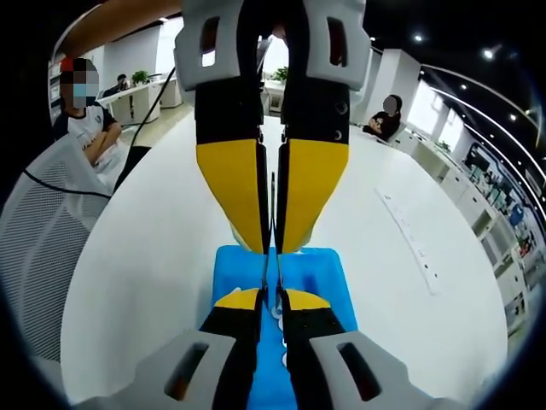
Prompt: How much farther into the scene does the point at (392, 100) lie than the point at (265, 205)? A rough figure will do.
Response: 1.48 meters

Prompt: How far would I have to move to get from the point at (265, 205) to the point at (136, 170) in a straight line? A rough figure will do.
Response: 0.38 meters

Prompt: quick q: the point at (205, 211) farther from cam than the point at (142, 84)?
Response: no

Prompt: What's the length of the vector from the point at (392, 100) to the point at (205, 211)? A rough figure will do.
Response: 2.39 meters

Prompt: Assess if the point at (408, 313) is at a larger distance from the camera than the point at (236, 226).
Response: yes

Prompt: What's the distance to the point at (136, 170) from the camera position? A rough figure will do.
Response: 0.30 meters

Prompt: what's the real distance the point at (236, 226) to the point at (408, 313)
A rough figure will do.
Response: 0.28 meters

